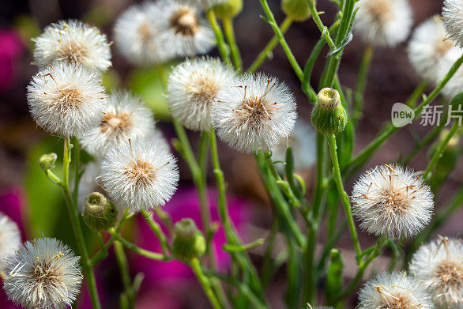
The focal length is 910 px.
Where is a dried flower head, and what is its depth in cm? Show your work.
Position in the image: (254, 113)
Endpoints: (213, 121), (295, 103)
Apparent size = sqrt((295 - 213)^2 + (121 - 103)^2) = 84 px
Physical size ≈ 1.8 cm
Distance = focal length * physical size / apparent size = 910 * 1.8 / 84 = 19.5 cm
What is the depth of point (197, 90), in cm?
21.1
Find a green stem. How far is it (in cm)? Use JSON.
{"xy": [393, 128], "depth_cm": 21.4}
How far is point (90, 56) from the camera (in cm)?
20.9
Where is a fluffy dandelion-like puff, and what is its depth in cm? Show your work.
Position in the image: (392, 201)
Endpoints: (352, 190), (431, 212)
Apparent size = sqrt((431 - 352)^2 + (212 - 190)^2) = 82 px
Physical size ≈ 1.8 cm
Distance = focal length * physical size / apparent size = 910 * 1.8 / 82 = 20.0 cm
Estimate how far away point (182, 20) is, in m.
0.236
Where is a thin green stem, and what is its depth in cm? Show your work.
Position in the image: (344, 194)
Endpoints: (328, 134), (359, 261)
Apparent size = sqrt((359 - 328)^2 + (261 - 134)^2) = 131 px
Physical size ≈ 2.8 cm
Distance = focal length * physical size / apparent size = 910 * 2.8 / 131 = 19.5 cm
